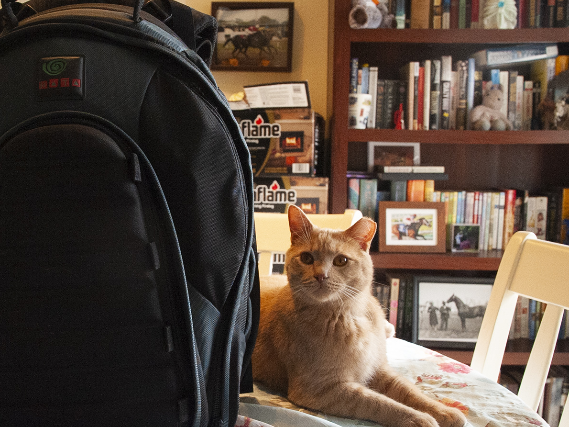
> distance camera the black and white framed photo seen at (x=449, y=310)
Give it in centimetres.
~200.6 centimetres
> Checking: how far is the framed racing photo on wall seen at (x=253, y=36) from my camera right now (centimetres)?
~212.4 centimetres
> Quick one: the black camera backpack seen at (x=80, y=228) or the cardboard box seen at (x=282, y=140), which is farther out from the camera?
the cardboard box
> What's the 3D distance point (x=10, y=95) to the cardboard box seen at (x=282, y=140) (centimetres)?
~126.2 centimetres
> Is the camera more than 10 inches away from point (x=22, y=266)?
yes
